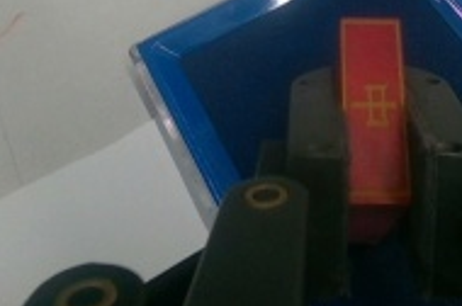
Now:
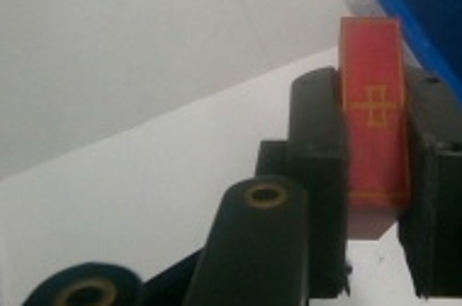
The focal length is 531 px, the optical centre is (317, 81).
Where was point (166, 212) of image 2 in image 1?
out of view
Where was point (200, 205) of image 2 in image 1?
out of view
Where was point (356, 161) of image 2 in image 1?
on the gripper
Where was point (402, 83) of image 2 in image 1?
on the gripper
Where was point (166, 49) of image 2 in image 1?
out of view
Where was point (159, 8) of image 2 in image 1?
out of view
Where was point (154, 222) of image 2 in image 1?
out of view
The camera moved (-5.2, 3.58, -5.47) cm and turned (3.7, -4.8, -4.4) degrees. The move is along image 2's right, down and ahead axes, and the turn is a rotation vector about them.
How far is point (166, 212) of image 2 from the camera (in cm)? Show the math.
Match in image 1: out of view, so can't triangulate
Depth ≈ 17.4 cm
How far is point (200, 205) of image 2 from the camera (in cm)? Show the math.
Match in image 1: out of view, so can't triangulate
Depth ≈ 17.4 cm
